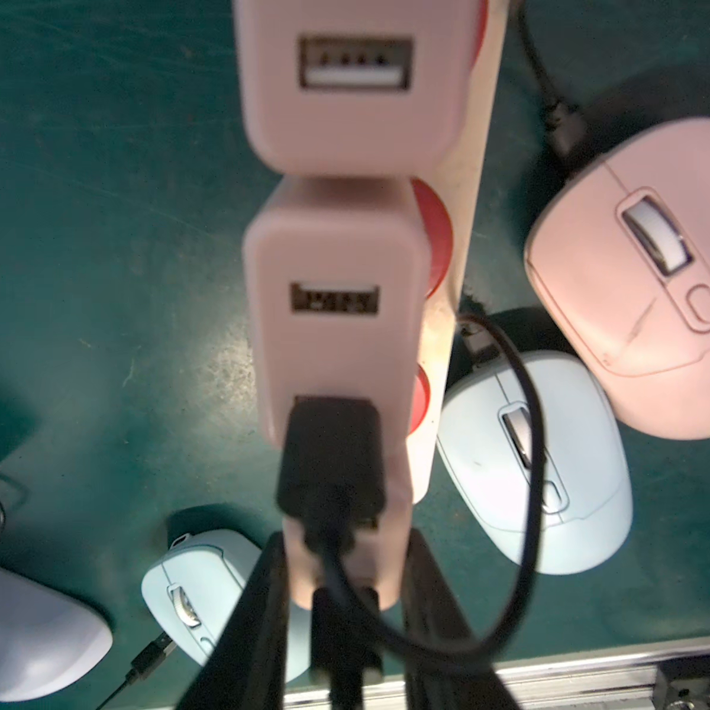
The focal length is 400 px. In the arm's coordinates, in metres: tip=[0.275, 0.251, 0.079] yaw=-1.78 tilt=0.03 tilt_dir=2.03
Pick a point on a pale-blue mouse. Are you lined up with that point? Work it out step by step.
Pale-blue mouse: at (568, 491)
Where the gripper would land: (354, 385)
Gap right in the image ≈ 0.073 m
Gap up in the image ≈ -0.017 m
Image right, in the arm's axes = (cos(yaw), sin(yaw)) = (cos(-1.78), sin(-1.78)) = (-0.208, -0.978)
Image up, in the arm's axes = (-sin(yaw), cos(yaw)) = (0.978, -0.208)
Move = gap right × image right + gap up × image up = 0.073 × (-0.208, -0.978) + (-0.017) × (0.978, -0.208) = (-0.032, -0.068) m
Goal = tip + move = (0.275, 0.251) + (-0.032, -0.068) = (0.243, 0.183) m
Length of the move = √((-0.032)² + (-0.068)²) = 0.075 m
Lined up (within 0.02 m)? 0.075 ≥ 0.02, so no
